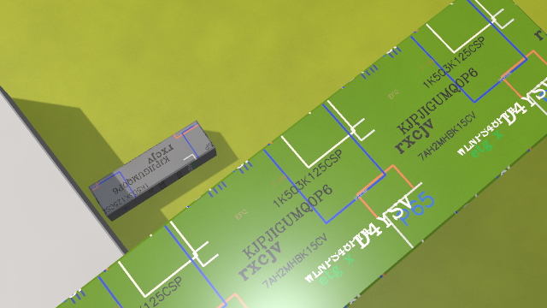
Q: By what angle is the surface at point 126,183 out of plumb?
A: 90 degrees
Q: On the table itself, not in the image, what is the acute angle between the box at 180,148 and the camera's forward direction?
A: 53 degrees
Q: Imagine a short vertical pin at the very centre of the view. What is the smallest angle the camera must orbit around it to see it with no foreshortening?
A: 73 degrees
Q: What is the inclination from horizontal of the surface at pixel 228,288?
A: 0 degrees
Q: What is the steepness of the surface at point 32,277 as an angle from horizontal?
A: 0 degrees
